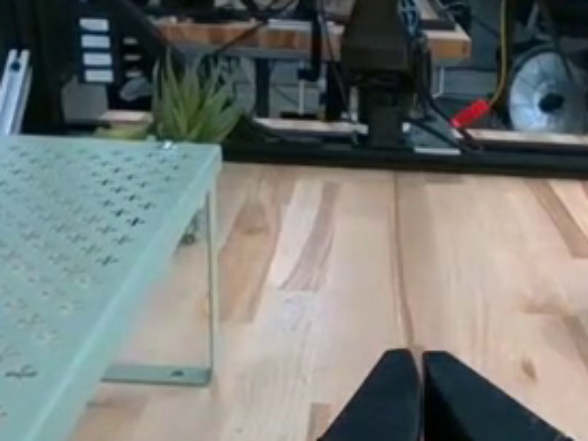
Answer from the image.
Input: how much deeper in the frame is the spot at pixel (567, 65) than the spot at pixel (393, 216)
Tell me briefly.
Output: Around 269.2 centimetres deeper.
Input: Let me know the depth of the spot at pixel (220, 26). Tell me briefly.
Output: It's 174.4 centimetres away.
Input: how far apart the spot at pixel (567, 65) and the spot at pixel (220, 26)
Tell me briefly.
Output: I'd say 219.5 centimetres.
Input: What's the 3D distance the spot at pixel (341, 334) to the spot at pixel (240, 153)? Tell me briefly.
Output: 36.2 centimetres
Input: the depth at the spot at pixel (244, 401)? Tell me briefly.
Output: The depth is 38.2 centimetres.
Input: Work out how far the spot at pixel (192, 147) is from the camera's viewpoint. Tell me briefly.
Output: Somewhere near 35.0 centimetres.
